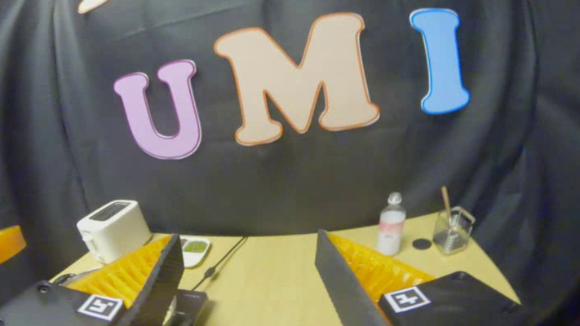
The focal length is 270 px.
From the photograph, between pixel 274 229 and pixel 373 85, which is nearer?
pixel 373 85

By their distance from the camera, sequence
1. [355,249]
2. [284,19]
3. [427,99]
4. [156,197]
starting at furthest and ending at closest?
[156,197]
[427,99]
[284,19]
[355,249]

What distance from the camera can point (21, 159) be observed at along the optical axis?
571 millimetres

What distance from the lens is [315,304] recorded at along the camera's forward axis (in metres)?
0.487

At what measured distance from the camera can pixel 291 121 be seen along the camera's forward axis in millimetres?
637

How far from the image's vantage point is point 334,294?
4.61 inches

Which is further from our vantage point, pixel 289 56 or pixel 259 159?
pixel 259 159

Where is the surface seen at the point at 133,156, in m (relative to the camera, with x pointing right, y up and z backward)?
(-0.456, 0.009, -0.670)

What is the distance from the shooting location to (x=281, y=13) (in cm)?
53.4

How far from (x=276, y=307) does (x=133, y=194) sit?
57.4 cm

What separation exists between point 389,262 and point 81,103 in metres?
0.885

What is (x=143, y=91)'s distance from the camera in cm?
59.4

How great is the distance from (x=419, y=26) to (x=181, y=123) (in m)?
0.695

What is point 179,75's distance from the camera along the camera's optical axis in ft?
1.913

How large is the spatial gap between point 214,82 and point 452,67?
0.643 meters

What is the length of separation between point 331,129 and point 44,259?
1.181 meters

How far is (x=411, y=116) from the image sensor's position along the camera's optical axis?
62.6 centimetres

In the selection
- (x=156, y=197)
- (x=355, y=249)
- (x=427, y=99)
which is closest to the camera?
(x=355, y=249)

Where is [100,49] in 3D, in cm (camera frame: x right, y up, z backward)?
(-54.3, 36.6, -54.4)

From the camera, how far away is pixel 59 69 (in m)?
0.560

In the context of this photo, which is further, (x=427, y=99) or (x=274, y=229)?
(x=274, y=229)

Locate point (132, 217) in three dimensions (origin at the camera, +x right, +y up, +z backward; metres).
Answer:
(-0.455, -0.200, -0.664)

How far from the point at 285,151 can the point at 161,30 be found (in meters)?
0.495
